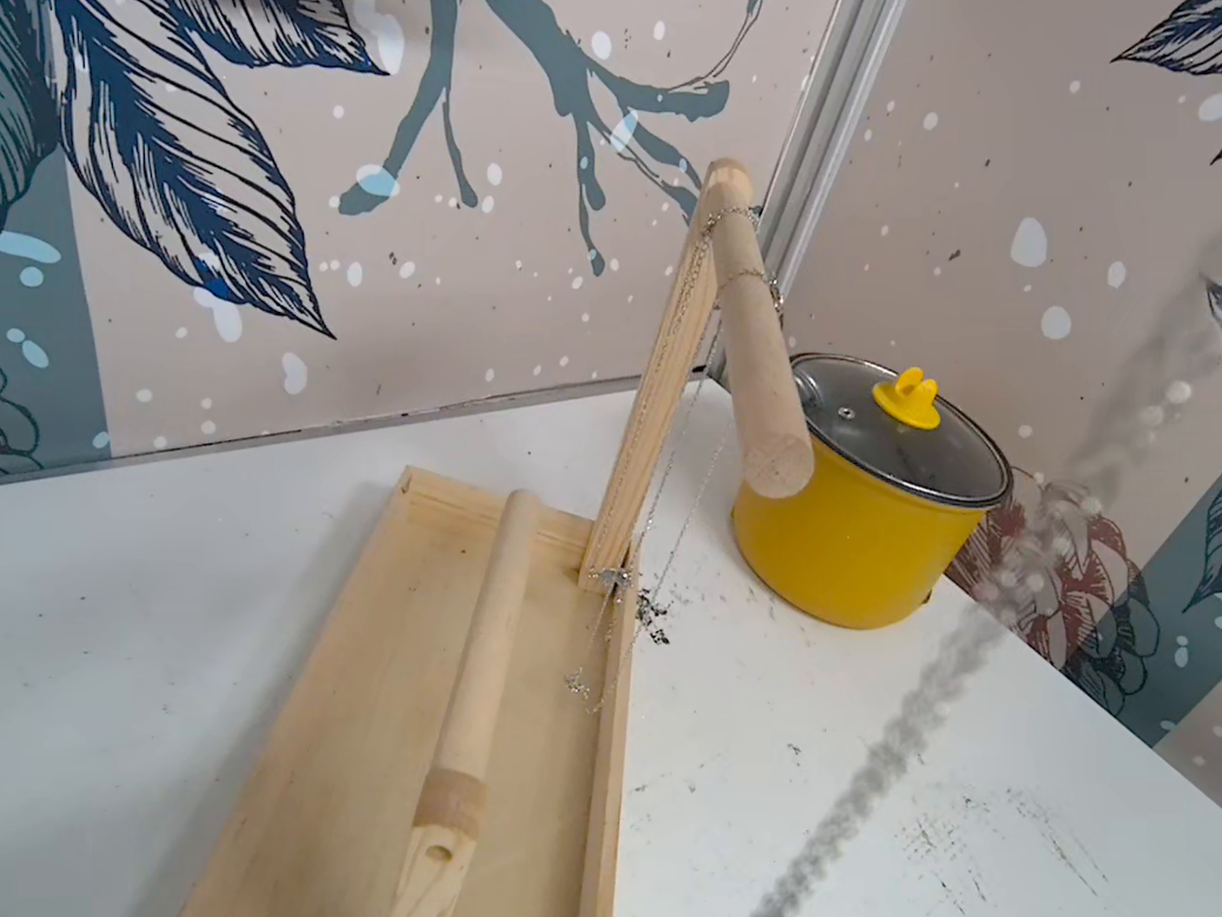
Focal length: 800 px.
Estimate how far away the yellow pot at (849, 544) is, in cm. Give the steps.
Actual size ≈ 16.7 cm
Opposite edges: (775, 589), (933, 383)
Size in the image = √((933 - 775)² + (589 - 383)²) = 260 px
Distance from the camera = focal length × actual size / size in the image = 800 × 16.7 / 260 = 51.4 cm
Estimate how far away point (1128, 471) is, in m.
0.603
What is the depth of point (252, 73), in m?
0.433
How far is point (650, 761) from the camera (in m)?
0.425
